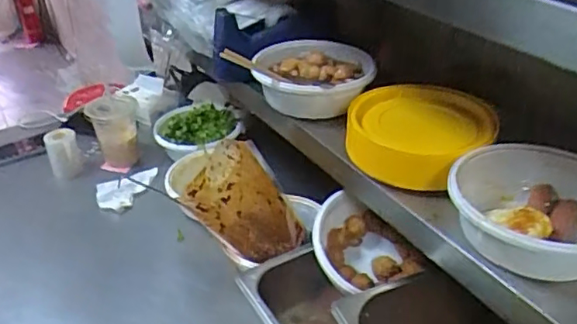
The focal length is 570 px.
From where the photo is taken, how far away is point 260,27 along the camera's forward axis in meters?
0.940

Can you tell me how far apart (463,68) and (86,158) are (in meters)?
0.701

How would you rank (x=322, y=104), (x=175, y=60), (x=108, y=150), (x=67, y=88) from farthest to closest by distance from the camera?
(x=67, y=88), (x=175, y=60), (x=108, y=150), (x=322, y=104)

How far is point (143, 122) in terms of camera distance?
116.4 cm

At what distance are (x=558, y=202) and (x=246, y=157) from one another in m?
0.430

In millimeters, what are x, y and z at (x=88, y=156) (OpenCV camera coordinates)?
(-395, -12, 1136)

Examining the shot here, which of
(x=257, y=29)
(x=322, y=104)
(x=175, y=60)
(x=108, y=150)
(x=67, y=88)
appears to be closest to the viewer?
(x=322, y=104)

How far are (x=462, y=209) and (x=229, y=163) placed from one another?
0.419 m

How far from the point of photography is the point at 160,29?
1.053 meters

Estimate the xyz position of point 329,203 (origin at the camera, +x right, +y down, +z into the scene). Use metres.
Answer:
(0.057, 0.057, 0.792)

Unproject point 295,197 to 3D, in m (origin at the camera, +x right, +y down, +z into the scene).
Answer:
(0.012, 0.056, 0.919)

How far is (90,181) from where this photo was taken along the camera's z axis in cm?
105.4

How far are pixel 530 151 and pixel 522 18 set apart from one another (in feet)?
0.857

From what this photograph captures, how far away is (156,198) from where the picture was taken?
99.5 centimetres

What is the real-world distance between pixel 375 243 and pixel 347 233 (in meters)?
0.041

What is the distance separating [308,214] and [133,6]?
0.488m

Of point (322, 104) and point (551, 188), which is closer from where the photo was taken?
point (551, 188)

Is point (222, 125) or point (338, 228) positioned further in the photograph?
point (222, 125)

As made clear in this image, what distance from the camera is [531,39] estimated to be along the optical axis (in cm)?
82.0

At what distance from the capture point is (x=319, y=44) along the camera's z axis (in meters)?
0.860

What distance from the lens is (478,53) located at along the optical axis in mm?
896

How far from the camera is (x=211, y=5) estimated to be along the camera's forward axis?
1.060 m

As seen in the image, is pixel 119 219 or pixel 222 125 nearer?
pixel 119 219
